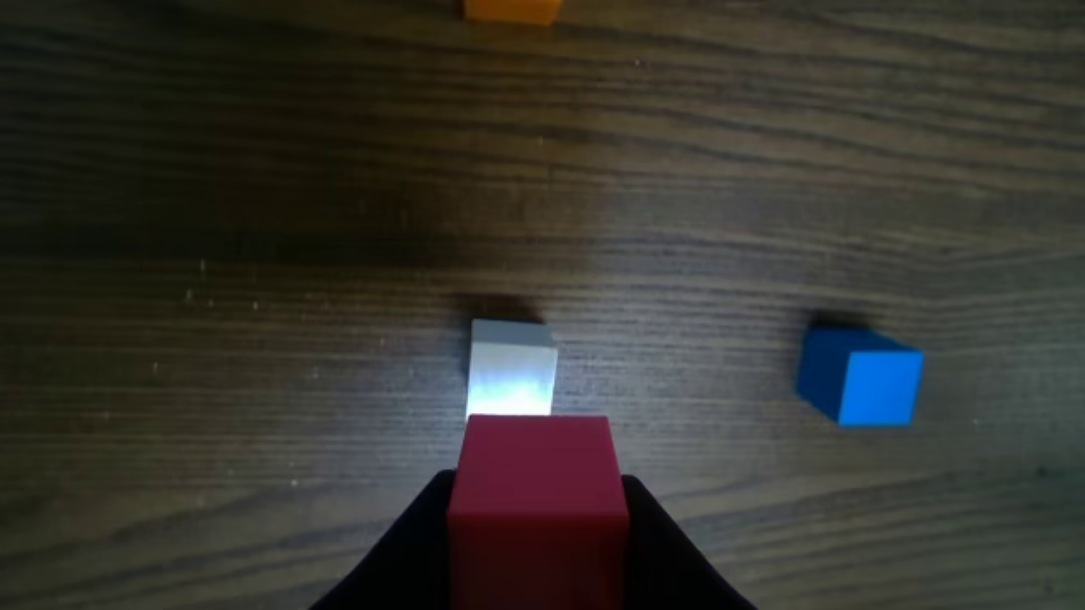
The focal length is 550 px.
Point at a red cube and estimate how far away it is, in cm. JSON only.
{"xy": [534, 483], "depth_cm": 8.3}
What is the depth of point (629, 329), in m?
0.193
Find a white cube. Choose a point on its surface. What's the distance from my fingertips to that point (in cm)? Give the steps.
Where the fingertips would meet: at (531, 509), depth ≈ 9.6 cm
White cube: at (511, 368), depth ≈ 16.8 cm
Forward = object depth − fingertip depth = 16.8 − 9.6 = 7.2 cm
Right of the fingertips ≈ -0.6 cm
Down from the fingertips ≈ -1.7 cm
Distance = √(forward² + right² + down²) = √(7.2² + (-0.6)² + (-1.7)²) = 7.4 cm
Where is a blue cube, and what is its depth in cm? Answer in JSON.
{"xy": [862, 373], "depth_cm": 17.7}
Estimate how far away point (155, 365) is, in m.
0.179
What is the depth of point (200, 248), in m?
0.172
